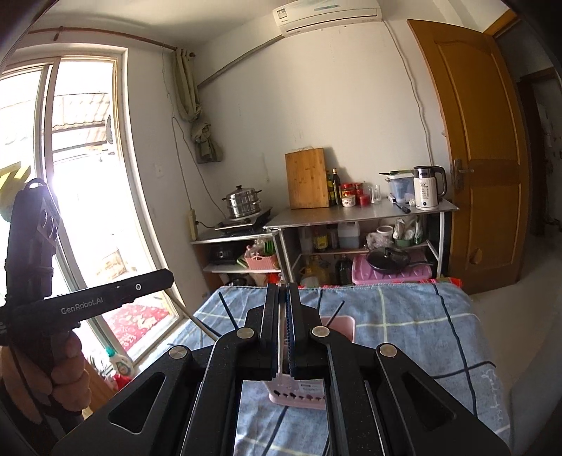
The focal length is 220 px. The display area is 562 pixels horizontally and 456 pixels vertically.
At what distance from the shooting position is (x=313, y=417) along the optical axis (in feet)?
0.839

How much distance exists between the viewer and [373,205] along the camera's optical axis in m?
1.342

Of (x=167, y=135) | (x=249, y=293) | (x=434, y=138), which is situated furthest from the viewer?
(x=167, y=135)

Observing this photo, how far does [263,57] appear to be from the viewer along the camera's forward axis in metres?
1.363

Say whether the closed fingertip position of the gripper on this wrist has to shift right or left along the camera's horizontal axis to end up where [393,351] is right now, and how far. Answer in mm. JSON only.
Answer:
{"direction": "right", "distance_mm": 40}

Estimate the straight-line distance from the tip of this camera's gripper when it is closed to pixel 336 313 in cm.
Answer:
40.9

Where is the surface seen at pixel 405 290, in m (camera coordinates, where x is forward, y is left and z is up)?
(0.494, -0.337, -0.148)

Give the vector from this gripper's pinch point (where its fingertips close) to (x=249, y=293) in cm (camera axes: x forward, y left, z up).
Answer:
(55.1, 9.7, -15.1)

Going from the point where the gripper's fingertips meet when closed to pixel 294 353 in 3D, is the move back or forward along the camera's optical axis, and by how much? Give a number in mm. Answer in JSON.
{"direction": "back", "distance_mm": 59}

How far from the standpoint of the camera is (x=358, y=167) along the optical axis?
146.9cm

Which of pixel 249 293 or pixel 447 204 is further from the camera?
pixel 447 204

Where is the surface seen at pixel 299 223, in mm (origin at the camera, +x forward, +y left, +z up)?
(1298, -117, 70)

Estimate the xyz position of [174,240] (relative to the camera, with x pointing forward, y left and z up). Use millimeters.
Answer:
(1460, 773, -35)

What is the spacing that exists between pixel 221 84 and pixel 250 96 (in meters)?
0.343

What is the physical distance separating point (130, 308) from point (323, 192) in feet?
8.059

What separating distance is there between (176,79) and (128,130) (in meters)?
0.671

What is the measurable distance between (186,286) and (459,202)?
2003mm

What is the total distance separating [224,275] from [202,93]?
1716 millimetres

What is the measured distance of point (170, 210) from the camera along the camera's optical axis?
1.435 m

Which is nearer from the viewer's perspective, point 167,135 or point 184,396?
point 184,396

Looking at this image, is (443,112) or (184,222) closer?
(443,112)

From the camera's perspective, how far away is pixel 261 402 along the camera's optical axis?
303 mm

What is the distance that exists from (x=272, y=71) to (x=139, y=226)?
1574mm

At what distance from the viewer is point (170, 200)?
4.719 feet

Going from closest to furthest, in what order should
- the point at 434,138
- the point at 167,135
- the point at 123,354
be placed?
the point at 123,354 → the point at 434,138 → the point at 167,135

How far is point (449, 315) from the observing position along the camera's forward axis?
0.358 meters

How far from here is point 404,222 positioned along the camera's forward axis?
130.0cm
